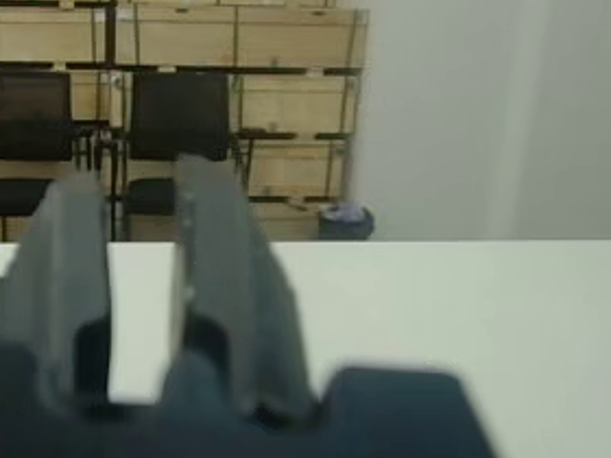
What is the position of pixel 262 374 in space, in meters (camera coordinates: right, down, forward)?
(-0.004, 0.015, 0.068)

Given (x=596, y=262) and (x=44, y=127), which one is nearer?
(x=596, y=262)

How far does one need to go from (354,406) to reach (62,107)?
262.3 cm

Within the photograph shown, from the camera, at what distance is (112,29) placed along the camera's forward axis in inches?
104.72

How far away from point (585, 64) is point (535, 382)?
232.5 cm

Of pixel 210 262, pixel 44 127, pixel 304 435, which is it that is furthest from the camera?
pixel 44 127

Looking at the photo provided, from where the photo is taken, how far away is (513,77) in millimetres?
2604

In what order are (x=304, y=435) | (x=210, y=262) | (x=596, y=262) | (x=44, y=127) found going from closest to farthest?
(x=304, y=435) < (x=210, y=262) < (x=596, y=262) < (x=44, y=127)

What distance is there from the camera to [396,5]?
254.5 cm

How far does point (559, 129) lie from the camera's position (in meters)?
2.58

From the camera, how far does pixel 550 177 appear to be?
8.600 ft

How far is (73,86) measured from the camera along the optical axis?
2587 mm

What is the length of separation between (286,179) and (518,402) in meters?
2.47

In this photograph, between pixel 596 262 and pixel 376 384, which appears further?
pixel 596 262

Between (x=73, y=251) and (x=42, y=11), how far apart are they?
287.6cm

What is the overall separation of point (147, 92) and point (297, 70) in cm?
62.9

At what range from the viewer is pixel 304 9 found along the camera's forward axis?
2.75 metres

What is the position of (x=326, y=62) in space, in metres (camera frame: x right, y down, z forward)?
(0.077, -0.681, 2.738)

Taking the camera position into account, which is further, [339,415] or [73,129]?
[73,129]

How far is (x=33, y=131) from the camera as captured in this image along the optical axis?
237.6 centimetres

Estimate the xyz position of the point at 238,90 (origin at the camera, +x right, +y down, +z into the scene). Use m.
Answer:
(-0.277, -0.588, 2.751)

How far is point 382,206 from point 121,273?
2.25 m

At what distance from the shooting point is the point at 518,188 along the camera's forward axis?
8.692 ft
